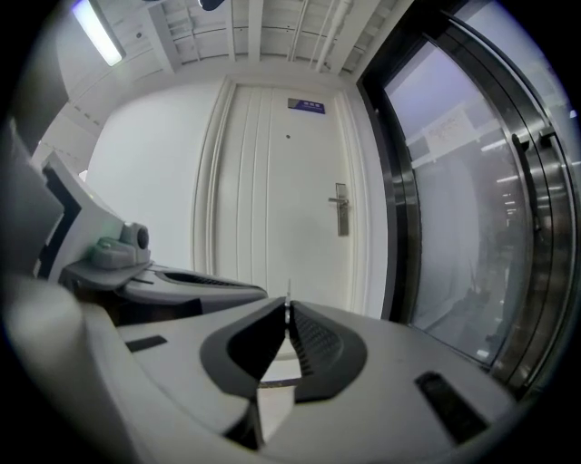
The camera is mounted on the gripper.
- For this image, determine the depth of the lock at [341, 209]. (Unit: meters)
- about 0.811 m
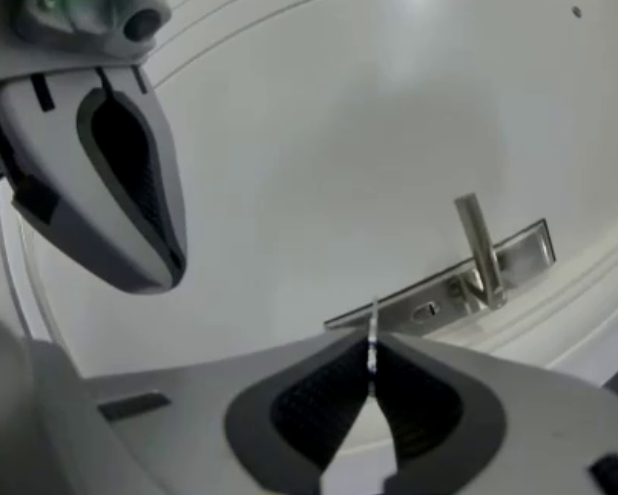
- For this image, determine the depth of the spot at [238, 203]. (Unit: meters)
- about 0.305 m
